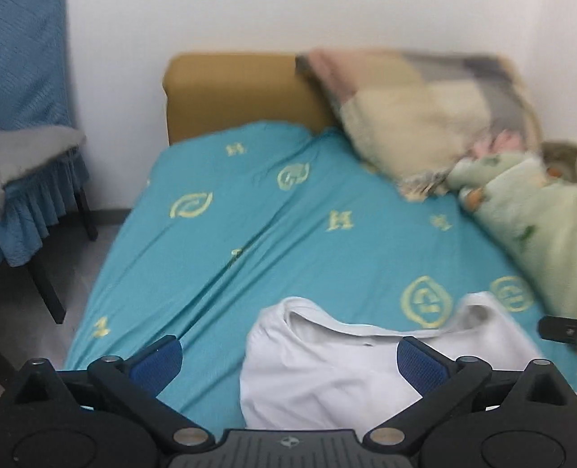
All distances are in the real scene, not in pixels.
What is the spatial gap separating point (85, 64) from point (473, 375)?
103.3 centimetres

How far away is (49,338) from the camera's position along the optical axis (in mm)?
679

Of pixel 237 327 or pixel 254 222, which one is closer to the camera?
pixel 237 327

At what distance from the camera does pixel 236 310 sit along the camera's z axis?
1.007 feet

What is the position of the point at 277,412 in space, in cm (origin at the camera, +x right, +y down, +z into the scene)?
(-0.8, 12.4, 21.1)

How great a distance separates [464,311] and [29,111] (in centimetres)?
108.1

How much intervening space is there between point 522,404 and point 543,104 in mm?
1229

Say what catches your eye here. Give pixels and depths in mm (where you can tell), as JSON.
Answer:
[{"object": "white T-shirt", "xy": [333, 368], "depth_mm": 241}, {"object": "patchwork pillow", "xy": [423, 112], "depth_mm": 579}, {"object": "mustard headboard", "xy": [238, 90], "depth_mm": 684}, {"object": "blue cover", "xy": [25, 73]}, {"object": "teal bedsheet", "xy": [270, 234], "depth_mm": 395}]

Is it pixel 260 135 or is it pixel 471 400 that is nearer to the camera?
pixel 471 400

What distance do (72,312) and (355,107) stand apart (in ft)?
2.82

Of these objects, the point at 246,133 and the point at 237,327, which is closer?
the point at 237,327

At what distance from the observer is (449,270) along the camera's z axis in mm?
386

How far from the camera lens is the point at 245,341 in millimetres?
282

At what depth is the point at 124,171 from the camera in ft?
3.05

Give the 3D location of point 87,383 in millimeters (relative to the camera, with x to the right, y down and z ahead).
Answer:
(-59, 43, 78)

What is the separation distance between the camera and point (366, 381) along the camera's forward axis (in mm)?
235

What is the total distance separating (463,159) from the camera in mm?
581

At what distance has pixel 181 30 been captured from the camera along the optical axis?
27.82 inches
